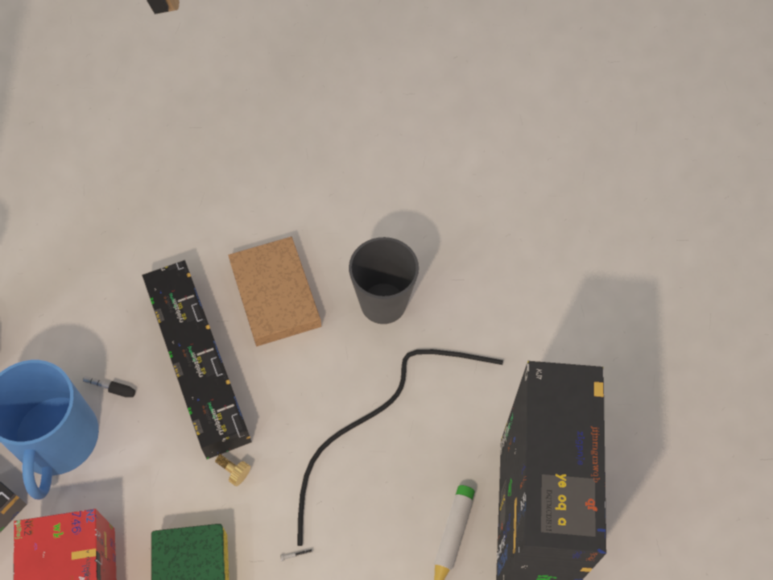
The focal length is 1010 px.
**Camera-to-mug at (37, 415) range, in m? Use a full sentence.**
The distance from the camera to the mug at (37, 415) is 1.008 m.

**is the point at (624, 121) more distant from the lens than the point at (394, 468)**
yes

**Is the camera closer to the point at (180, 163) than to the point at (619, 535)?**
no

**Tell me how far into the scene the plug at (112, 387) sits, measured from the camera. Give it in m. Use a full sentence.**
The plug at (112, 387) appears at a camera distance of 1.014 m.

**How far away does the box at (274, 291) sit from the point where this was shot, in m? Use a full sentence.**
The box at (274, 291) lies at roughly 1.055 m from the camera.

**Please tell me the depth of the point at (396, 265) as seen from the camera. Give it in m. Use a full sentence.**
The camera's distance to the point at (396, 265) comes out to 1.046 m.

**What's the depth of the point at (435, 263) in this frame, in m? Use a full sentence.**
The depth of the point at (435, 263) is 1.095 m.

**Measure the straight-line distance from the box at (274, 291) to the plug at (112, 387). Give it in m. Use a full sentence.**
As the crow flies, the box at (274, 291) to the plug at (112, 387) is 0.191 m.

